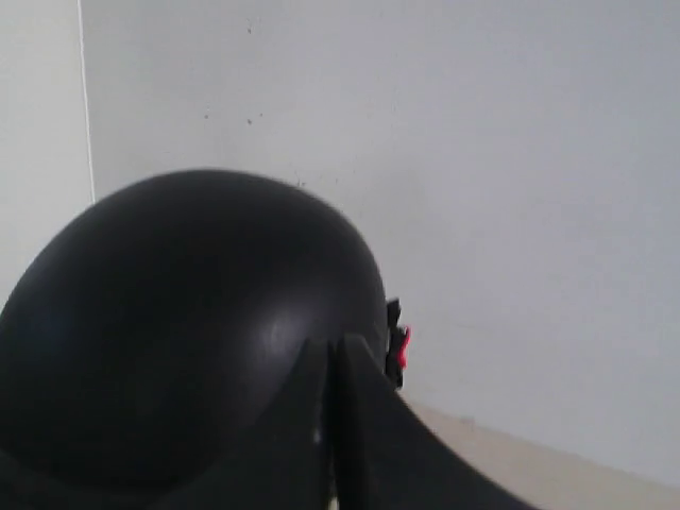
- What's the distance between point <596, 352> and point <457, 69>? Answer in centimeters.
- 38.3 centimeters.
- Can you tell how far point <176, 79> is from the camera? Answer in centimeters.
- 88.6 centimeters.
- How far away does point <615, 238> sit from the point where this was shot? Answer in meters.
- 0.599 meters.
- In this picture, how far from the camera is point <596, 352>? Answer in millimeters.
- 637 millimeters.
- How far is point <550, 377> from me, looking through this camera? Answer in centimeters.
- 67.4 centimeters.
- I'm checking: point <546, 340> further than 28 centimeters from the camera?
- Yes.
